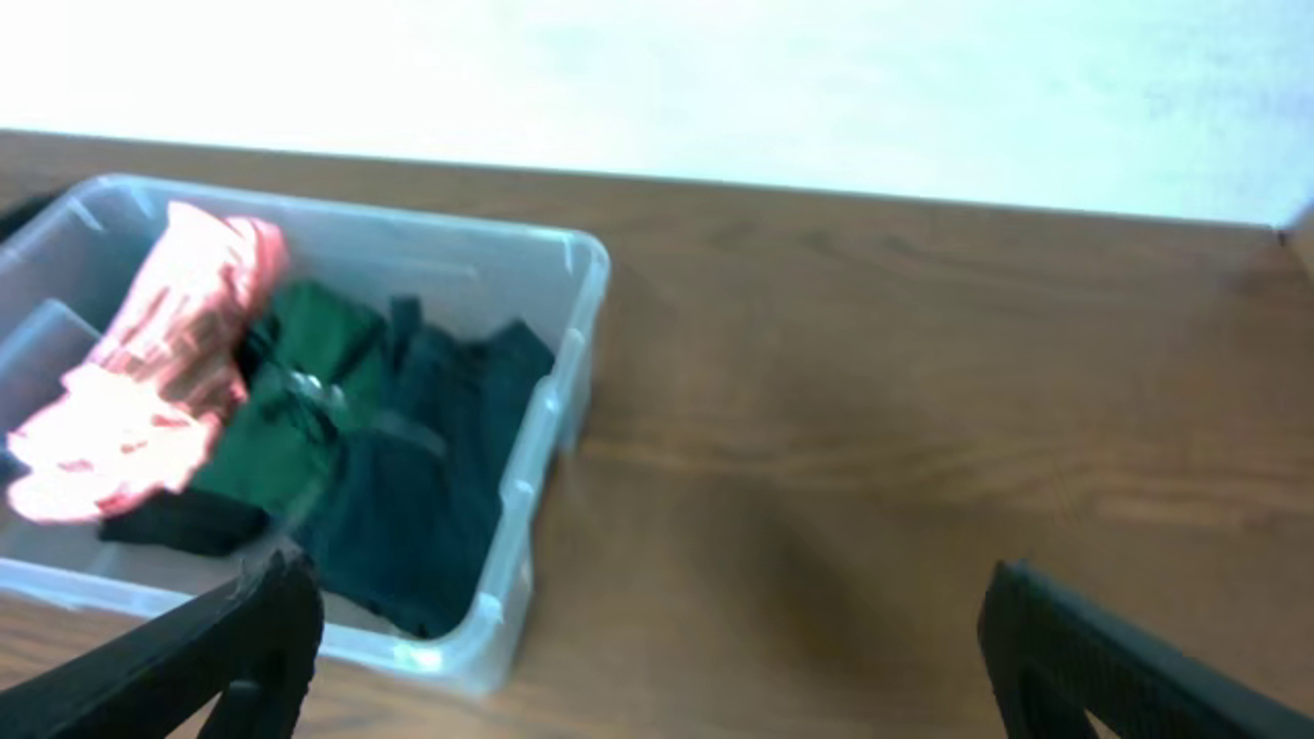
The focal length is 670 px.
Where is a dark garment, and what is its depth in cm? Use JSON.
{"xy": [395, 534], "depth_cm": 36.8}
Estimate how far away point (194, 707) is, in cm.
7.0
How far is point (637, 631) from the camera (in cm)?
40.7
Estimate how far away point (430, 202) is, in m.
0.671
